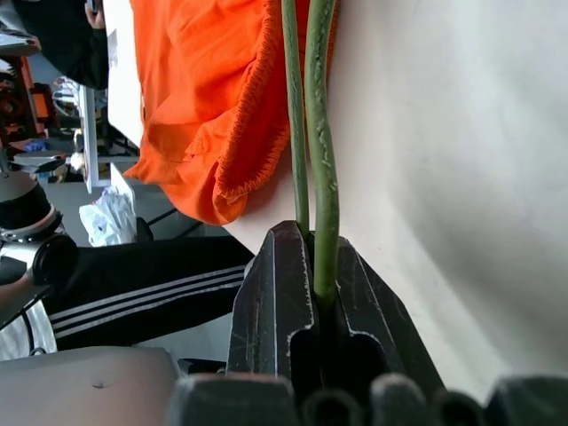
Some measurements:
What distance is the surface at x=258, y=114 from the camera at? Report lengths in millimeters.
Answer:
165 mm
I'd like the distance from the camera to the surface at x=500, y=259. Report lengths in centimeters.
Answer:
10.2 cm
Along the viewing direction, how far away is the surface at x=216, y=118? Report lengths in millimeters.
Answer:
199 mm
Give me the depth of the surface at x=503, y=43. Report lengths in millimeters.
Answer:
94 mm
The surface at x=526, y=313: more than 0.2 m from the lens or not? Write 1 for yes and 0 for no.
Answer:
0
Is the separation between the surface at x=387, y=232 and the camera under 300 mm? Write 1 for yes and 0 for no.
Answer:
1
